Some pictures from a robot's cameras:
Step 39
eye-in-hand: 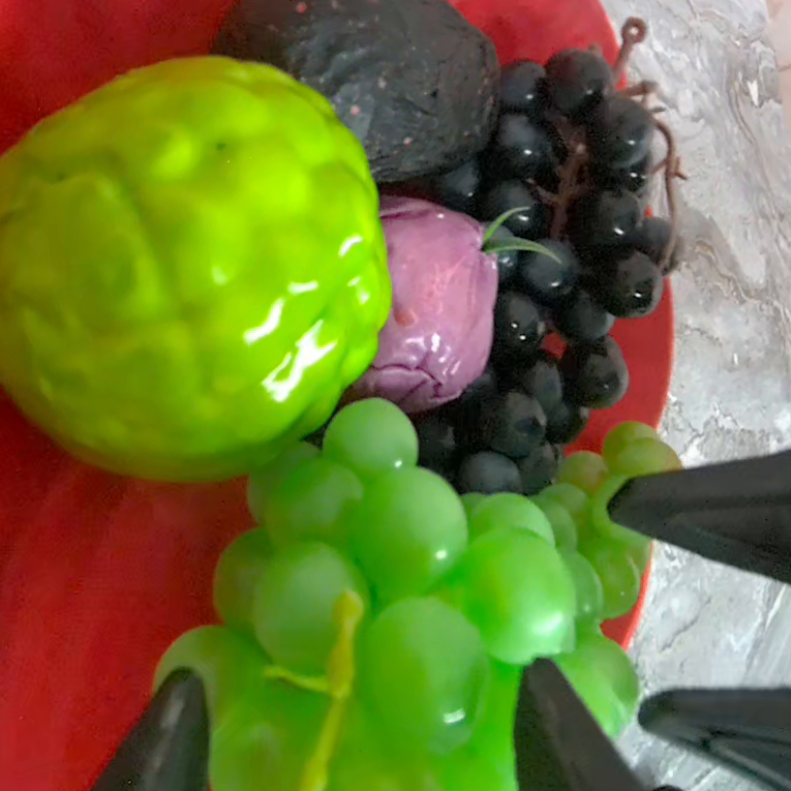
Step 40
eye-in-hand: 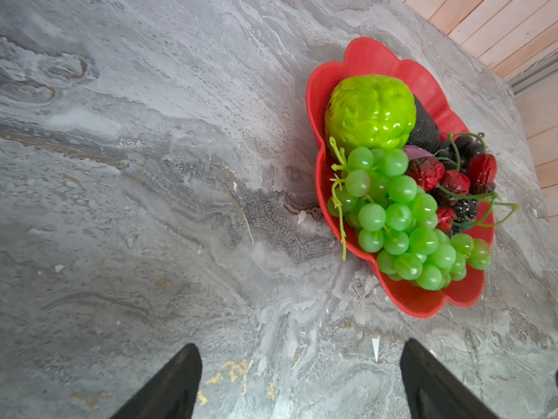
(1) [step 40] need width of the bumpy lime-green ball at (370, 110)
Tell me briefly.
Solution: For the bumpy lime-green ball at (370, 110), the width is 72 mm.
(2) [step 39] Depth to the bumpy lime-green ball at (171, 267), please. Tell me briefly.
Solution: The z-distance from the camera to the bumpy lime-green ball at (171, 267) is 98 mm.
